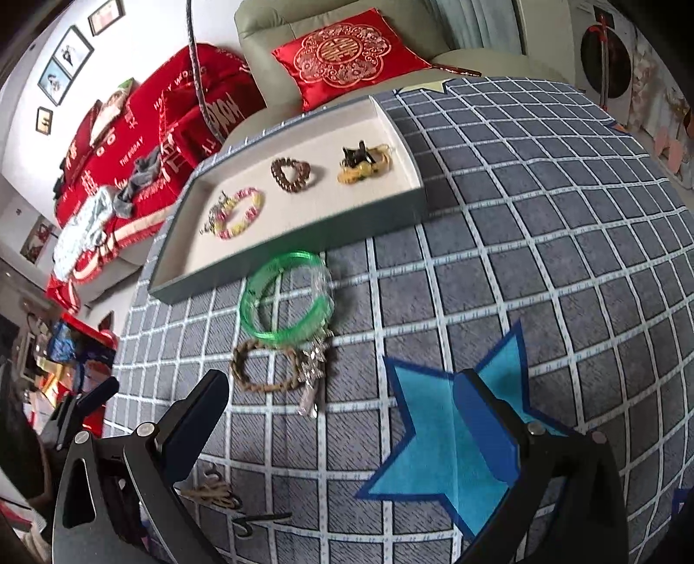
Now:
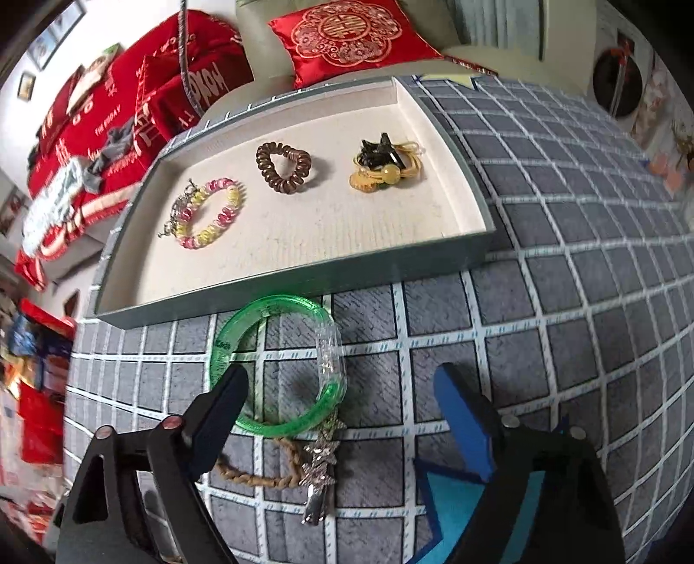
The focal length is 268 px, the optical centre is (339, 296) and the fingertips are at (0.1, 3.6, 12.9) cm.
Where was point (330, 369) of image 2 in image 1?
[319, 290]
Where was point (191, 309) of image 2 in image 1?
[227, 274]
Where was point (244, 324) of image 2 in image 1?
[266, 277]
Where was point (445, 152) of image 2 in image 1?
[401, 146]
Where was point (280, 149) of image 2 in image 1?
[289, 162]
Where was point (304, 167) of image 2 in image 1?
[305, 172]
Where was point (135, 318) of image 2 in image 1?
[182, 290]
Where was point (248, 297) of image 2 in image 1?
[268, 257]
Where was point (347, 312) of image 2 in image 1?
[335, 261]
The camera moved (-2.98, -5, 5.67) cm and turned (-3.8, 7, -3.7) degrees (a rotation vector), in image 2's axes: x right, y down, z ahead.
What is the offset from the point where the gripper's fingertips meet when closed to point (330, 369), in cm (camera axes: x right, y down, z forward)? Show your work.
In image 1: (319, 290)
Lens distortion: small
Without the rotation = (319, 290) rotated by (3.8, -7, 3.7) degrees = (286, 270)
Disparity in y = 270 - 369 = -99 px
Pixels from centre = 270 - 296 = -26 px
Depth = (focal length * move down - pixels from centre * move ahead) / disparity = (268 * (-5) - (-26) * 5.67) / (-99) = (-1340 - (-147.42)) / (-99) = -1192.58 / (-99) = 12.0 cm
Right of the camera = (x - centre x) * depth / focal length = (330 - 339) * 12.0 / 268 = -0.4 cm
Down from the camera = (y - centre y) * depth / focal length = (369 - 296) * 12.0 / 268 = 3.3 cm
Offset = (right, down, depth) - fingertips = (-0.4, 3.3, 12.0) - (0.1, 3.6, 12.9) = (-0.5, -0.3, -0.9) cm
Would closing now pinch that exact spot? yes
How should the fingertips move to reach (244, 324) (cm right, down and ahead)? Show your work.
In image 1: (266, 277)
Lens distortion: small
Without the rotation = (266, 277) rotated by (3.8, -7, 3.7) degrees = (231, 252)
Disparity in y = 252 - 324 = -72 px
Pixels from centre = 252 - 296 = -44 px
Depth = (focal length * move down - pixels from centre * move ahead) / disparity = (268 * (-5) - (-44) * 5.67) / (-72) = (-1340 - (-249.48)) / (-72) = -1090.52 / (-72) = 15.1 cm
Right of the camera ≈ -5.6 cm
Down from the camera ≈ 1.7 cm
Offset = (right, down, depth) - fingertips = (-5.6, 1.7, 15.1) - (0.1, 3.6, 12.9) = (-5.7, -1.9, 2.2) cm
Would closing now pinch that exact spot? no
